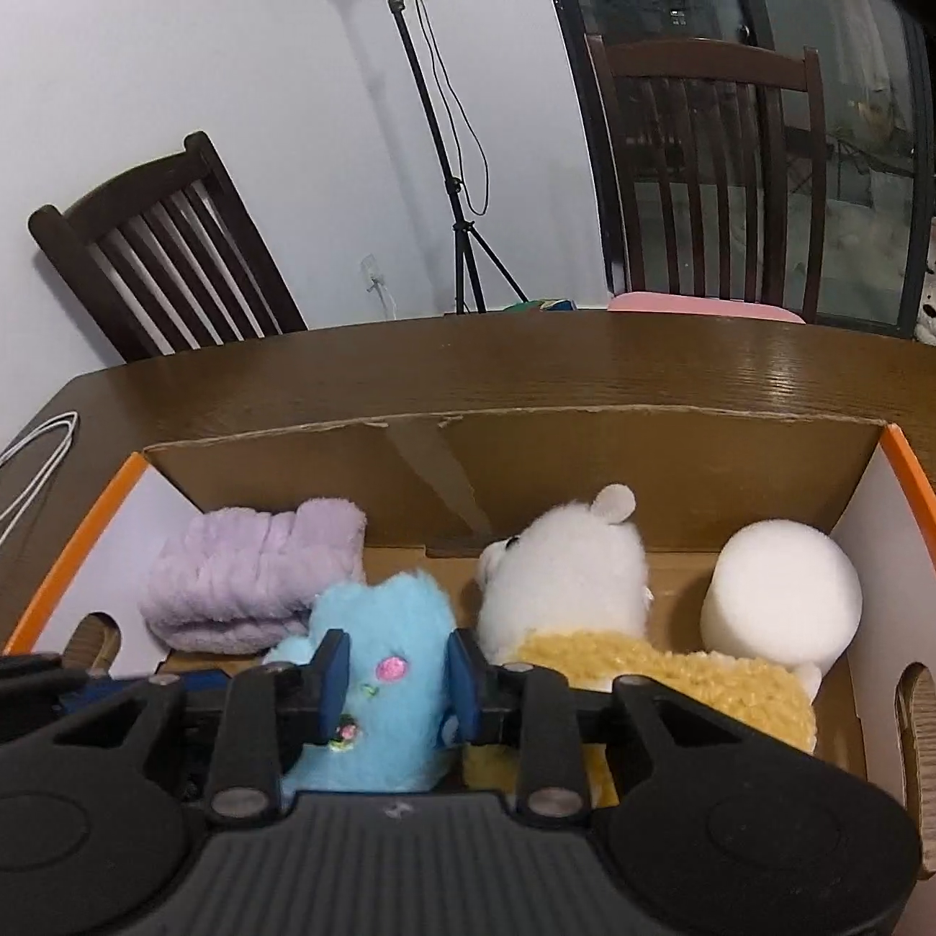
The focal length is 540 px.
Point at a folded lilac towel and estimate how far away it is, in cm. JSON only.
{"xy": [254, 576], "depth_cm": 20.5}
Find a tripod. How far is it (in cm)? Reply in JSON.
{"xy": [455, 184], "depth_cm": 126.1}
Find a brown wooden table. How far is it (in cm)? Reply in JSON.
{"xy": [543, 367], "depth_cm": 31.0}
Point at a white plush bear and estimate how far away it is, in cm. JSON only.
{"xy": [572, 576], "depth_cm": 15.2}
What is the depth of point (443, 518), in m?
0.226
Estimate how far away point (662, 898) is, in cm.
3.6
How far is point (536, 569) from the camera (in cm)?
16.1
